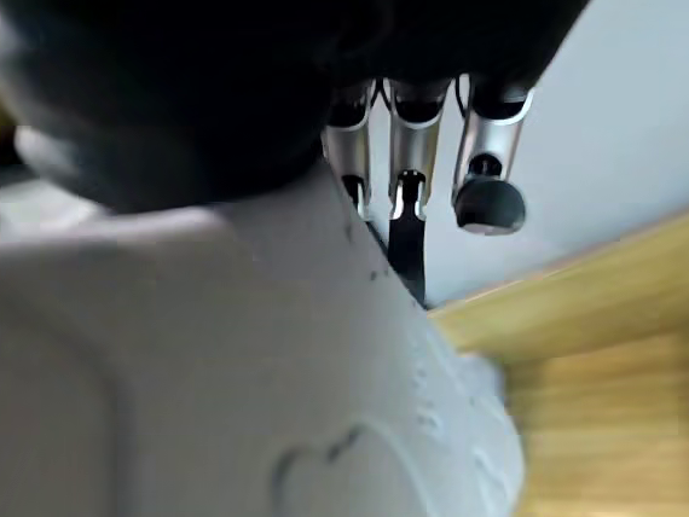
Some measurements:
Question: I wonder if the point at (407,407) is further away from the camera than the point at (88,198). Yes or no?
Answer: Yes

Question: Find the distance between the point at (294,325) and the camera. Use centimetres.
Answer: 6.1 centimetres

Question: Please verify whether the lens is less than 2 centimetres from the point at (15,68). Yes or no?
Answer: No

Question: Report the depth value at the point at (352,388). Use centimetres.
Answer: 6.7 centimetres

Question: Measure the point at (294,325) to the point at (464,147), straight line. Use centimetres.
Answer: 9.9 centimetres

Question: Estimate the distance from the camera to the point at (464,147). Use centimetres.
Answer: 13.2 centimetres

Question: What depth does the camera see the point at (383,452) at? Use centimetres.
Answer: 6.8 centimetres

